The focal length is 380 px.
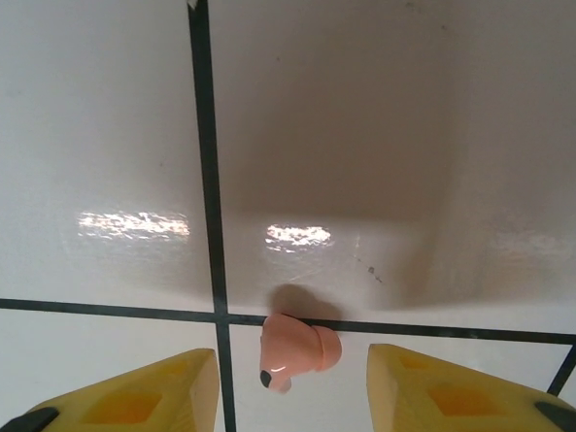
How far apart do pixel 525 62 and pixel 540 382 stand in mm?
94

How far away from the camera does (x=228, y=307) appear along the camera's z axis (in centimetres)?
10.5

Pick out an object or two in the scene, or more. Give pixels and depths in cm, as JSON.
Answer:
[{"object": "glossy white floor tile", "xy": [360, 134], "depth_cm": 8.1}]

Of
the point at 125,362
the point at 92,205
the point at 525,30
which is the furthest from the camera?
the point at 125,362

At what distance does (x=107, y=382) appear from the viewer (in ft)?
0.236

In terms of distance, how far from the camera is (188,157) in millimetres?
85

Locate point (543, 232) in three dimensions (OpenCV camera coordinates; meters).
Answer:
(0.059, 0.004, 0.089)

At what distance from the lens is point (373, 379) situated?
0.087m

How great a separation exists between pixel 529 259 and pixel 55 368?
144 mm

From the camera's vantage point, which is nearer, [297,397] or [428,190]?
[428,190]

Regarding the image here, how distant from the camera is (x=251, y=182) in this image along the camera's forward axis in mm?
87

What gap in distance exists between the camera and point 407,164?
0.083 meters

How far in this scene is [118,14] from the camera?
0.237ft

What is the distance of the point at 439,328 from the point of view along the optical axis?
0.105 meters

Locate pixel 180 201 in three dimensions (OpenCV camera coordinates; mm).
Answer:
(-26, -3, 90)

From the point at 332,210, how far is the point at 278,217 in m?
0.013

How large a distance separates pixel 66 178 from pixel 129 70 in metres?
0.031

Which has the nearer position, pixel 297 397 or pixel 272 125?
pixel 272 125
